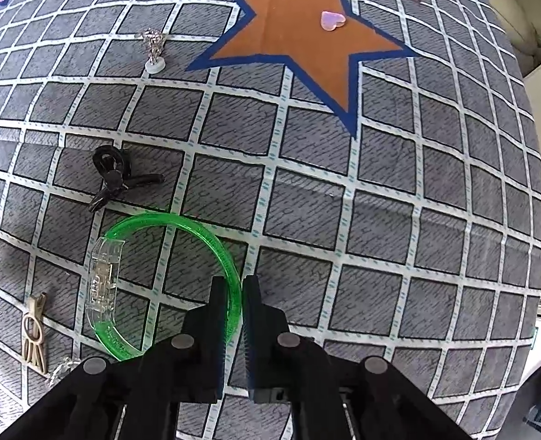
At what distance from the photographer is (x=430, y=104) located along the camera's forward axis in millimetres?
160

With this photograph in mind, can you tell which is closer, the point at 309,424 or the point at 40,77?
the point at 309,424

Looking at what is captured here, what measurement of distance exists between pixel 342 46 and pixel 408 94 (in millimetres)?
53

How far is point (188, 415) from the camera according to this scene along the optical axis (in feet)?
0.405

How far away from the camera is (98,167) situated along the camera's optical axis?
4.78 inches

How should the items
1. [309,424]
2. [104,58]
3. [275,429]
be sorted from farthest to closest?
[104,58]
[275,429]
[309,424]

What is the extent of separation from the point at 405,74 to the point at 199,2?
0.502 feet

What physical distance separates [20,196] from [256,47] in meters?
0.181

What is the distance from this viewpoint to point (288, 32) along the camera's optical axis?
6.23 inches

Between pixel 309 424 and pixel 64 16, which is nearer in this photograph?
pixel 309 424

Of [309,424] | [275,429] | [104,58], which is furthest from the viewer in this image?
[104,58]

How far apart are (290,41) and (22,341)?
0.263m

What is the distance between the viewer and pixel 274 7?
161 mm

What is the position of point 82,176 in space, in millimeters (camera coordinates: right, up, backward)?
(-107, 25, -136)

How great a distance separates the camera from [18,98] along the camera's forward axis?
0.453 ft

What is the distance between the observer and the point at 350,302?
0.139 m

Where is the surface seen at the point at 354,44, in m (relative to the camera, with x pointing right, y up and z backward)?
(0.061, 0.117, -0.161)

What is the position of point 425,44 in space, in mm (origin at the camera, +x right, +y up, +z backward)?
(128, 134, -168)

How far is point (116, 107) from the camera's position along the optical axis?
0.466 feet

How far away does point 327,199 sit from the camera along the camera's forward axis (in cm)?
14.5

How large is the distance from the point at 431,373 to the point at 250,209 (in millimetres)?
149

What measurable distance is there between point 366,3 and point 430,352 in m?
0.249

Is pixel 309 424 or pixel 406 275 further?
pixel 406 275
